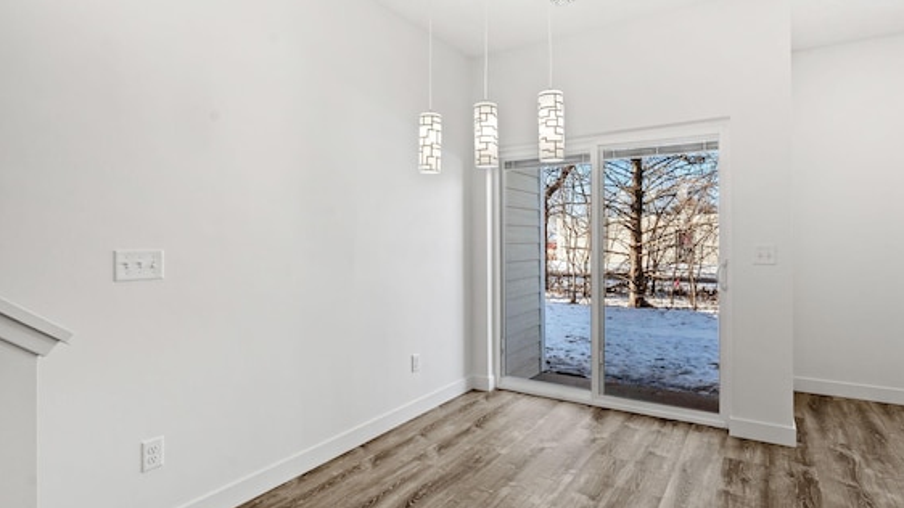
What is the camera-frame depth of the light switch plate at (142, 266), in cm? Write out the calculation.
Edge pixels: (113, 266), (164, 265)
Physical size across the line of sight ≈ 20.7 cm
Size in the image = √((164 − 113)² + (266 − 265)²) = 51 px
Focal length ≈ 490 px
Distance from the camera = focal length × physical size / size in the image = 490 × 20.7 / 51 = 198.9 cm
